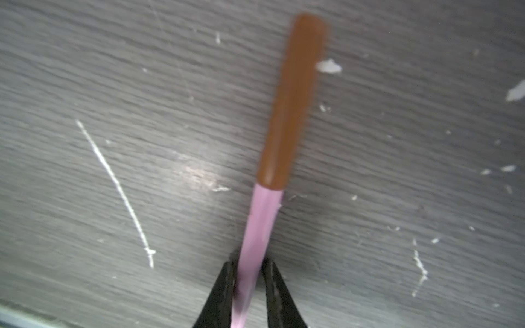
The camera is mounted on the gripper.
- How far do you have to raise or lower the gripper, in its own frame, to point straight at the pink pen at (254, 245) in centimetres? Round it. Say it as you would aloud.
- Up by two centimetres.
